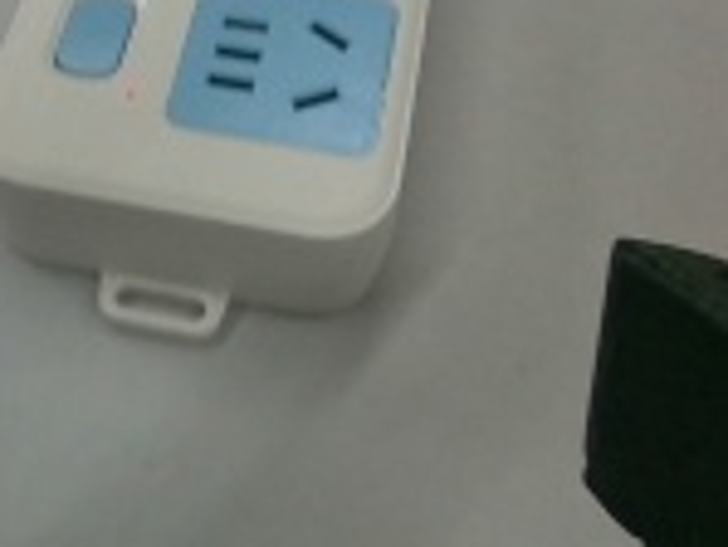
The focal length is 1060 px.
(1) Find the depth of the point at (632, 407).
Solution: 10.0 cm
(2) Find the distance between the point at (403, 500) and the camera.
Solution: 17.7 cm
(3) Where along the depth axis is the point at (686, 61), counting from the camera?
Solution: 23.0 cm
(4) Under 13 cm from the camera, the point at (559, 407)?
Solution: no
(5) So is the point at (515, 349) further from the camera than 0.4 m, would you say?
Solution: no
